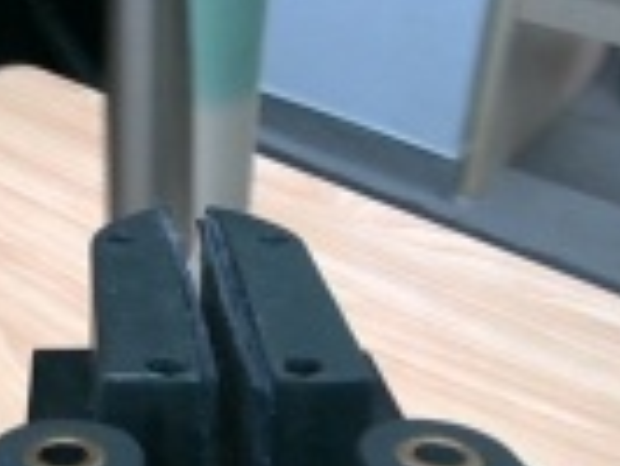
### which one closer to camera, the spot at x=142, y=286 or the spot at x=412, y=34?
the spot at x=142, y=286

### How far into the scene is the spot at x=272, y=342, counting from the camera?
0.082 m

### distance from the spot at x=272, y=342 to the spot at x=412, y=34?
1.670 m

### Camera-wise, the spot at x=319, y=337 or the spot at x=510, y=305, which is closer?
the spot at x=319, y=337

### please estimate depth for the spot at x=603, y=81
2.234 m

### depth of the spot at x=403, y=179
1.841 m

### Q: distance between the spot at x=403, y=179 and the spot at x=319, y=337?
1.767 m

